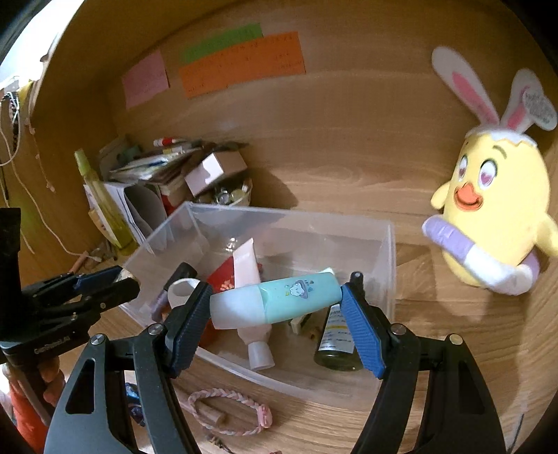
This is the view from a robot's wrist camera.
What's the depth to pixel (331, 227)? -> Approximately 21.2 centimeters.
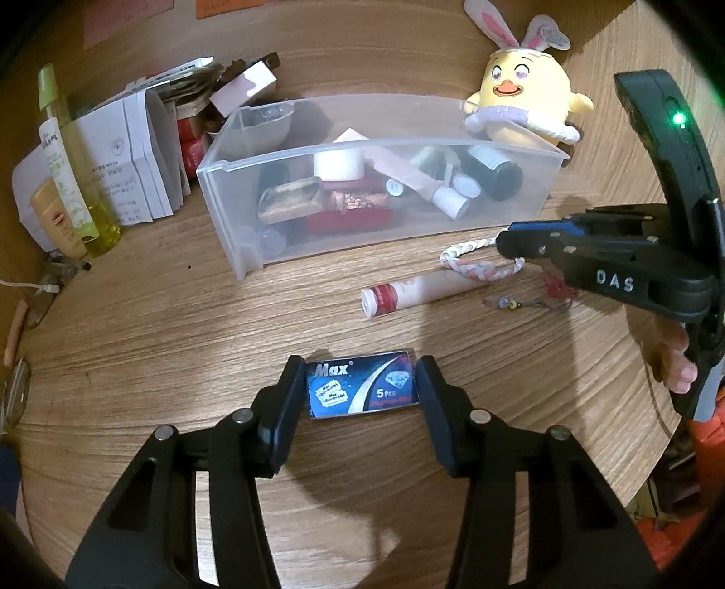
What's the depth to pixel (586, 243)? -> Approximately 10.3 centimeters.
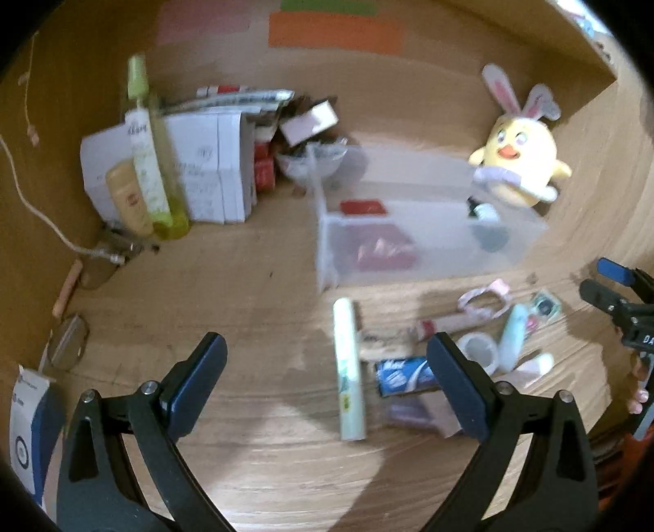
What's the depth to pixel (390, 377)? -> Approximately 15.8 centimeters.
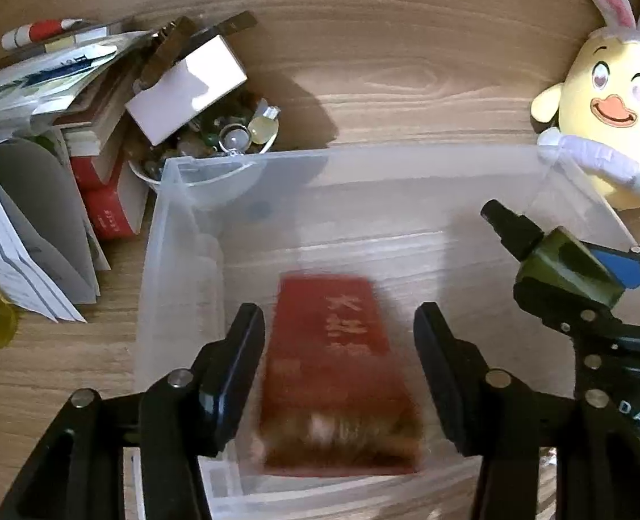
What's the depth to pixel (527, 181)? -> Approximately 21.8 centimeters.
